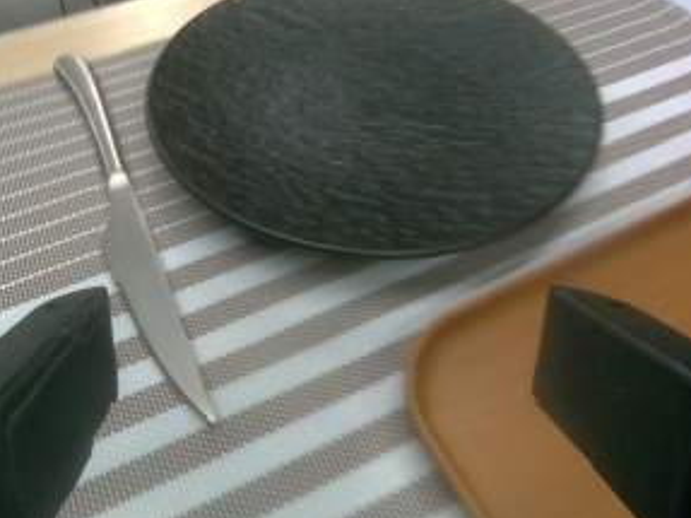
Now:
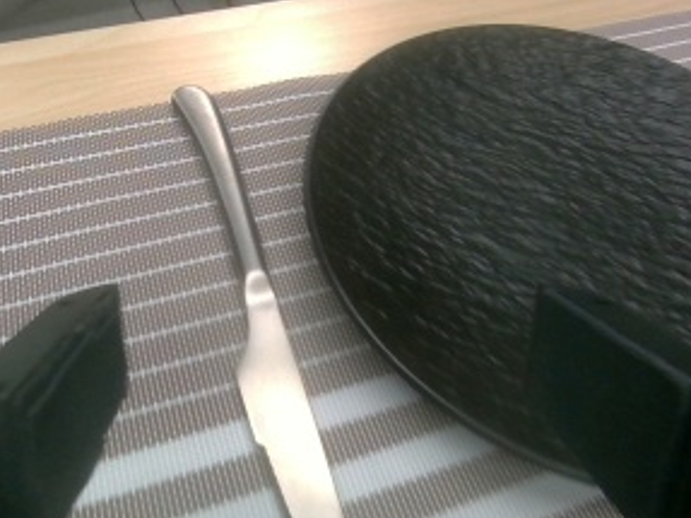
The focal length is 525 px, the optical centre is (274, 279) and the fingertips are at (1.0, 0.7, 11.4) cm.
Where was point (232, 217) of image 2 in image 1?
[100, 139]
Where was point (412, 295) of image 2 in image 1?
[233, 164]
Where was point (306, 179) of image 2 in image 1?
[147, 96]
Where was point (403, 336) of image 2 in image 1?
[218, 187]
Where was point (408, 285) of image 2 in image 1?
[229, 159]
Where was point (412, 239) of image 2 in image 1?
[237, 130]
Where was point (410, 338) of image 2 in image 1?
[223, 188]
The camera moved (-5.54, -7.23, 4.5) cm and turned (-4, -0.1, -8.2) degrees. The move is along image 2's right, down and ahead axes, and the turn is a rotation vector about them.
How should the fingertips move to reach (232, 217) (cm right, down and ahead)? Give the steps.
Same point in image 1: (100, 139)
Lens distortion: small
Without the rotation = (100, 139) rotated by (4, 0.1, 8.2) degrees = (122, 75)
Shift in y = 75 − 217 = -142 px
Pixels from centre = 75 − 279 = -204 px
Depth = (focal length × move down − pixels from centre × move ahead) / shift = (525 × (-7.23) − (-204) × 4.5) / (-142) = (-3795.75 − (-918)) / (-142) = -2877.75 / (-142) = 20.3 cm
Right of the camera = (x − centre x) × depth / focal length = (232 − 274) × 20.3 / 525 = -1.6 cm
Down from the camera = (y − centre y) × depth / focal length = (217 − 279) × 20.3 / 525 = -2.4 cm
Offset = (right, down, depth) − fingertips = (-1.6, -2.4, 20.3) − (1.0, 0.7, 11.4) = (-2.6, -3.1, 8.9) cm
If I closed now, would that point be between the fingertips? no
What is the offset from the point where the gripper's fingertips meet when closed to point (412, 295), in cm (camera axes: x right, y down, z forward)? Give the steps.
Same point in image 1: (233, 164)
Lens distortion: small
Without the rotation = (233, 164) rotated by (4, 0.1, 8.2) degrees = (253, 120)
Shift in y = 120 − 295 = -175 px
Pixels from centre = 120 − 279 = -159 px
Depth = (focal length × move down − pixels from centre × move ahead) / shift = (525 × (-7.23) − (-159) × 4.5) / (-175) = (-3795.75 − (-715.5)) / (-175) = -3080.25 / (-175) = 17.6 cm
Right of the camera = (x − centre x) × depth / focal length = (412 − 274) × 17.6 / 525 = 4.6 cm
Down from the camera = (y − centre y) × depth / focal length = (295 − 279) × 17.6 / 525 = 0.5 cm
Offset = (right, down, depth) − fingertips = (4.6, 0.5, 17.6) − (1.0, 0.7, 11.4) = (3.6, -0.2, 6.2) cm
If I closed now, would that point be between the fingertips? no
